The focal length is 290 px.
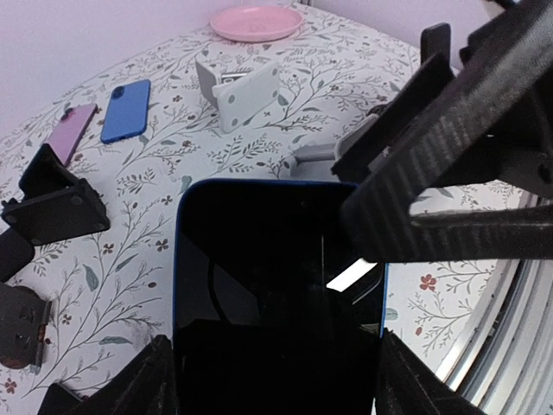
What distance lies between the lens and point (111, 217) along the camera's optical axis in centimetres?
29.5

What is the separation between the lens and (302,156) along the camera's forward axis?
30.0 cm

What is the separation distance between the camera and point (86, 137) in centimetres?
37.5

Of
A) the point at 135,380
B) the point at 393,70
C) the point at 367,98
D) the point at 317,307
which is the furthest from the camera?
the point at 393,70

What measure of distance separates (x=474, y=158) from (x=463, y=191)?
0.780 feet

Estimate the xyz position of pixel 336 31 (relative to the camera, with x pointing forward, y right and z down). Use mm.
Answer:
(569, 139, -381)

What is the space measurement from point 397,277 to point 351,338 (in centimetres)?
19.1

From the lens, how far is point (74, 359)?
20.4 cm

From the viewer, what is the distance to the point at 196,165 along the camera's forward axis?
335 millimetres

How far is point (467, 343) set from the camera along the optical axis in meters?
0.211

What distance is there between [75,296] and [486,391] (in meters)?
0.404

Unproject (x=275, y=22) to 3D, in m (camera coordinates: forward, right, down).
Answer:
(0.582, 0.003, -0.410)

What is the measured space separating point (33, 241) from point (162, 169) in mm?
184

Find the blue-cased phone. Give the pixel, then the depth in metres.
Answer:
[276,285], 0.091 metres

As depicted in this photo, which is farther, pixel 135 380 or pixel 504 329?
pixel 504 329

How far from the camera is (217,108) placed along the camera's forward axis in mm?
391

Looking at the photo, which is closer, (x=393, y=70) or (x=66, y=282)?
(x=66, y=282)

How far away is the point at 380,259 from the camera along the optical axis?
0.064 metres
